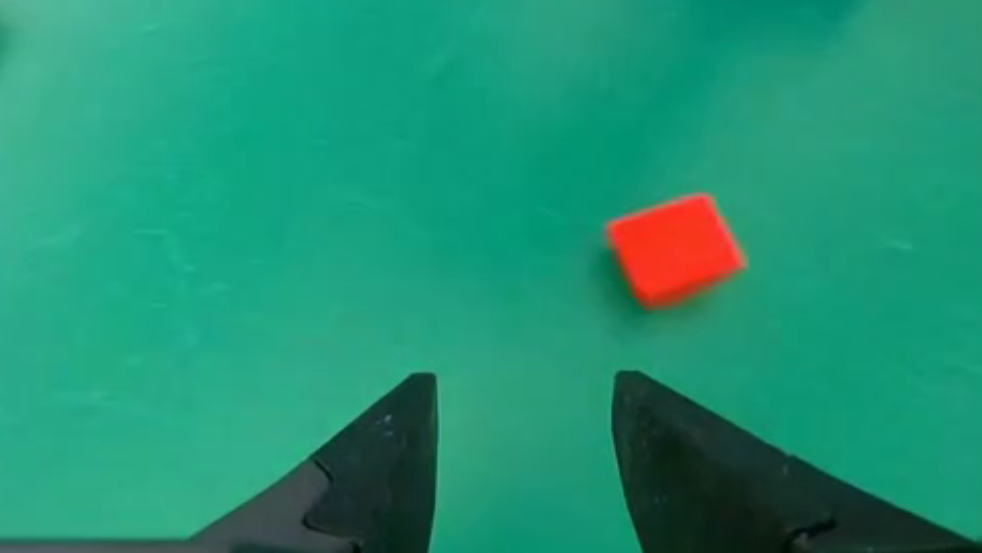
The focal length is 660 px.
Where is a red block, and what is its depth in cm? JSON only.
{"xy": [675, 248], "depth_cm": 22.9}
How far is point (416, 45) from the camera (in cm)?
28.7
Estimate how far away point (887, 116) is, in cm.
27.8
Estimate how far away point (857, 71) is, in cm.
28.7
